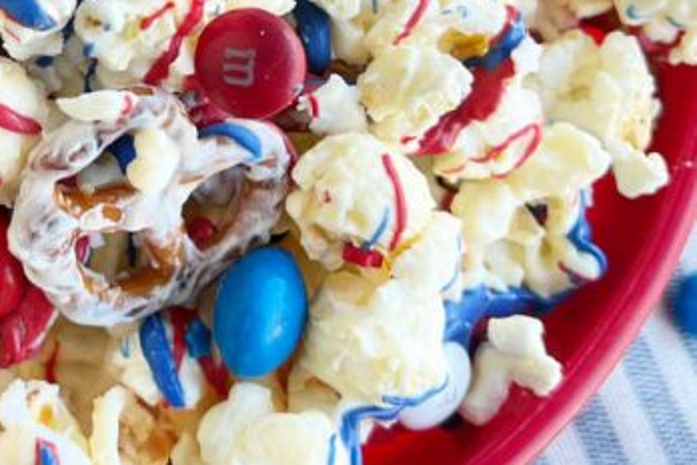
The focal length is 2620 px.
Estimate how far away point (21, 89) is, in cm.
27.2
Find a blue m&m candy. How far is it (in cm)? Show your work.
Pixel: (261, 311)
Opposite edges: (247, 379), (273, 247)
Size in the image = √((273 - 247)² + (379 - 247)²) = 135 px
True size ≈ 1.4 cm
Depth = focal length × true size / size in the image = 2620 × 1.4 / 135 = 27.2 cm
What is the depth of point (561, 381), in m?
0.287
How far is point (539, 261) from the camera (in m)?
0.295
